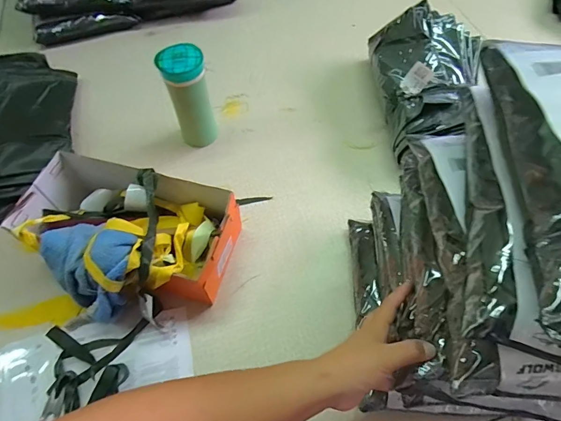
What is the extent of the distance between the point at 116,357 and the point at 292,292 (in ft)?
0.905

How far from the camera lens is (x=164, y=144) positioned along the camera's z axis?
760 millimetres

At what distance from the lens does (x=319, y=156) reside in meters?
0.731

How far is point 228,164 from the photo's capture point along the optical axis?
2.337 ft

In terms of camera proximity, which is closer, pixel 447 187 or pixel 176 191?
pixel 447 187

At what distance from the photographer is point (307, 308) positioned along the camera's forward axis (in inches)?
22.30

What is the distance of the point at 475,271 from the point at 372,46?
68.7 cm

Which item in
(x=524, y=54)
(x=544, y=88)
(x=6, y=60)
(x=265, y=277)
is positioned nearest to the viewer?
(x=544, y=88)

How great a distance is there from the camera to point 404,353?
0.341 metres

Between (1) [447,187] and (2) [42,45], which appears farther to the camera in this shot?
(2) [42,45]

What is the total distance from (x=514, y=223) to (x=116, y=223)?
17.97 inches

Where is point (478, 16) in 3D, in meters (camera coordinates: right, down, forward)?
(0.565, -0.554, 1.021)

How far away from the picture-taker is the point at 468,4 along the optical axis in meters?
1.062

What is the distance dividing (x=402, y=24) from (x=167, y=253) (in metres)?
0.658

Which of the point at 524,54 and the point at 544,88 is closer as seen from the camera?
the point at 544,88

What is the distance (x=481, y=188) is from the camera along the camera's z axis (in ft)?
1.046

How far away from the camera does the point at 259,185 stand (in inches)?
27.12

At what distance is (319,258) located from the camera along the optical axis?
2.008 feet

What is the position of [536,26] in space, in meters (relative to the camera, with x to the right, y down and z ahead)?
(0.691, -0.496, 0.964)

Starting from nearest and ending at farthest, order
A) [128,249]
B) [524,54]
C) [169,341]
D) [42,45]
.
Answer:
[524,54] → [128,249] → [169,341] → [42,45]

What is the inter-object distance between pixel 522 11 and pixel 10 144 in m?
1.318

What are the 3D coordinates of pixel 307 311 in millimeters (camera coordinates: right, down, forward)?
(42, 159, 564)

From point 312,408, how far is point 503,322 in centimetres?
18.6
